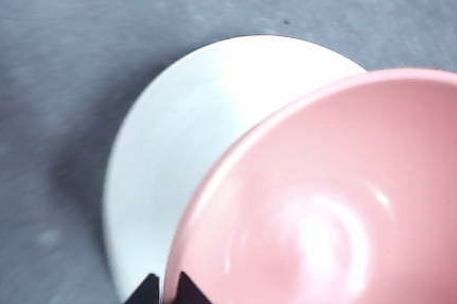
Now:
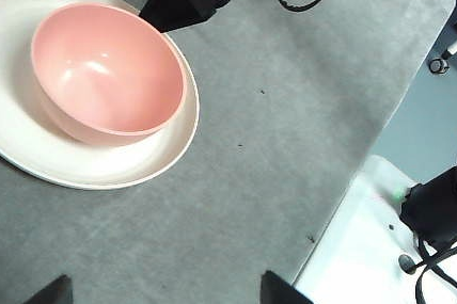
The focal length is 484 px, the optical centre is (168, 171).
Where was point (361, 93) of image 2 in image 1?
out of view
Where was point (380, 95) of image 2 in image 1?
out of view
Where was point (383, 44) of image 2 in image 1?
out of view
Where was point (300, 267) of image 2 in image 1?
out of view
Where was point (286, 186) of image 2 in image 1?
out of view
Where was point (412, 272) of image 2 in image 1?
out of view
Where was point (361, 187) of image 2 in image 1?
out of view
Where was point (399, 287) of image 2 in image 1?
out of view
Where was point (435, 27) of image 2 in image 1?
out of view
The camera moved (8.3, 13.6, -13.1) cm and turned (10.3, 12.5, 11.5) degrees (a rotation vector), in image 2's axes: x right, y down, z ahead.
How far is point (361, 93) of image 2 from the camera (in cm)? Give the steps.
Match in image 1: out of view, so can't triangulate
Estimated depth ≈ 56.9 cm
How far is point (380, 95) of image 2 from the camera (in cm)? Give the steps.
Match in image 1: out of view, so can't triangulate
Estimated depth ≈ 58.2 cm
